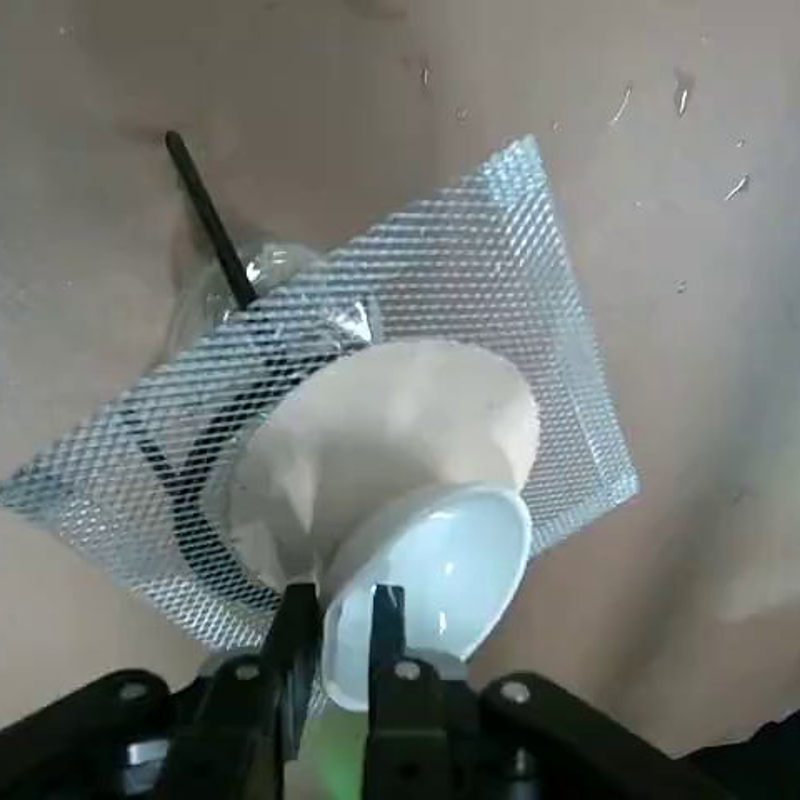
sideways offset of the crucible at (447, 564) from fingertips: 2.4 cm to the right.
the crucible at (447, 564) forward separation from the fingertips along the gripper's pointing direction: 0.7 cm.
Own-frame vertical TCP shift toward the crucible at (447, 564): Up.
